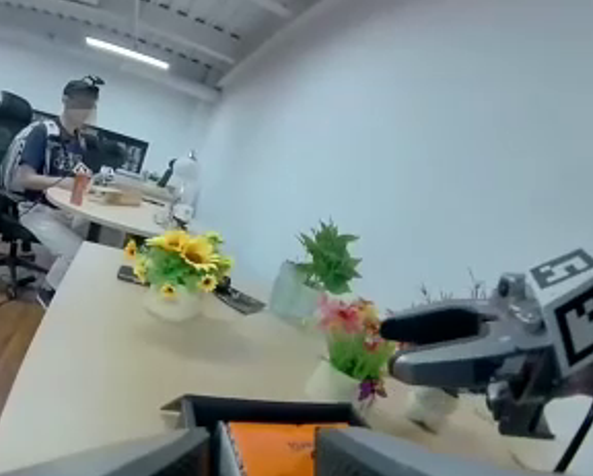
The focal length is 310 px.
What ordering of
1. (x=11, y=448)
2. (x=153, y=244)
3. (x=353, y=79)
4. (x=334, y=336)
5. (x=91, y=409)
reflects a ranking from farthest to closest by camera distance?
1. (x=353, y=79)
2. (x=153, y=244)
3. (x=334, y=336)
4. (x=91, y=409)
5. (x=11, y=448)

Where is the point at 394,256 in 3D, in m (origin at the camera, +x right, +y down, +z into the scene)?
(0.396, 0.070, 1.241)

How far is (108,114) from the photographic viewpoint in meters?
4.284

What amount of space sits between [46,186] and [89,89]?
63.3 centimetres

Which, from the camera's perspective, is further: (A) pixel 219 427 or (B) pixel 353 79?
(B) pixel 353 79

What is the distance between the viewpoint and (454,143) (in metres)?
1.129

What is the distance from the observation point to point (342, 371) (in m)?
0.459

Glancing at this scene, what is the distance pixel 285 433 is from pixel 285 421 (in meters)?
0.044

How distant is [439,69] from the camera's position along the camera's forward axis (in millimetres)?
1264

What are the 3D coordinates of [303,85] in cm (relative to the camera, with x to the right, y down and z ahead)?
(7.0, -119.8, 236.9)

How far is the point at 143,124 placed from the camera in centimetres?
458.9

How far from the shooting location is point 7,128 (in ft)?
4.646

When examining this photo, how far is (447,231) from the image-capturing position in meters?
1.063

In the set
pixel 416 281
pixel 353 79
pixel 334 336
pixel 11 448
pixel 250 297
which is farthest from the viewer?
pixel 353 79

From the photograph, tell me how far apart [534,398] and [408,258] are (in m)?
1.017

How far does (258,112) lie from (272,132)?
2.066 ft

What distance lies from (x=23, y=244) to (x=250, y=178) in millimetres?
1911

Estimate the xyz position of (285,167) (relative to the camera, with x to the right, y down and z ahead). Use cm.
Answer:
(-7.9, -51.7, 228.5)

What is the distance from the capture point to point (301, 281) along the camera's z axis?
0.840m

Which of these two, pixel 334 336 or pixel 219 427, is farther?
pixel 334 336

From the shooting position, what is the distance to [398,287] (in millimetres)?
1178

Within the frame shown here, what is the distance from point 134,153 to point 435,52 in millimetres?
4527

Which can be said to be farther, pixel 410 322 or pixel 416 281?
pixel 416 281
